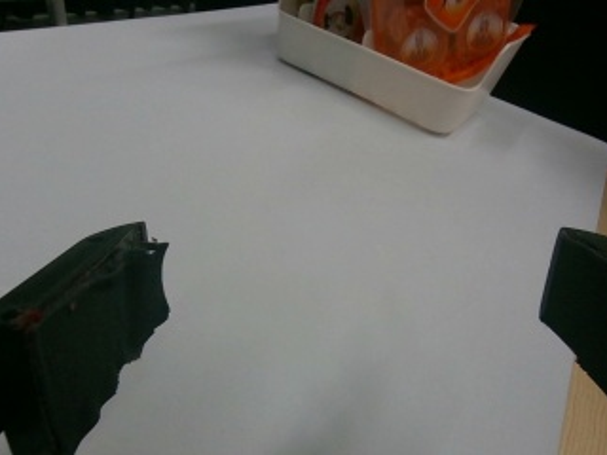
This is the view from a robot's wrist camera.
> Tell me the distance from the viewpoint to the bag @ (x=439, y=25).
0.357 m
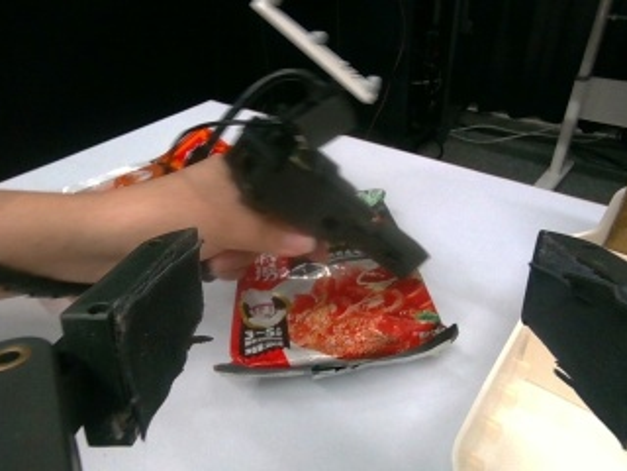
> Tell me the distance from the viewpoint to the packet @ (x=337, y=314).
0.282 m
